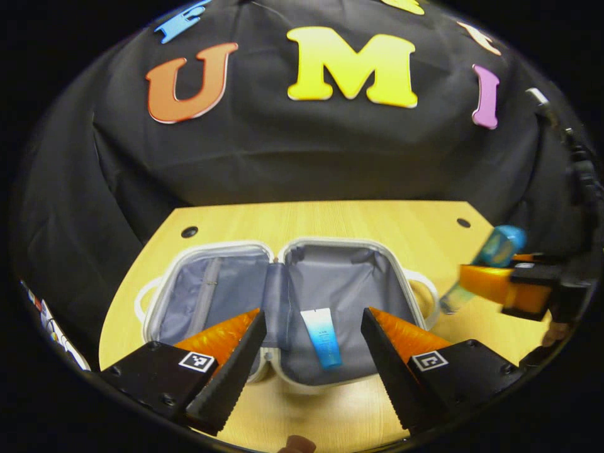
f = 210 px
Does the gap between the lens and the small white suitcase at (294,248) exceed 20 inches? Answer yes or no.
no
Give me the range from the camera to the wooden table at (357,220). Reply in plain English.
It's 19.9 inches away.
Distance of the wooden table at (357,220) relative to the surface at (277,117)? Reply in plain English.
I'd say 14.3 inches.
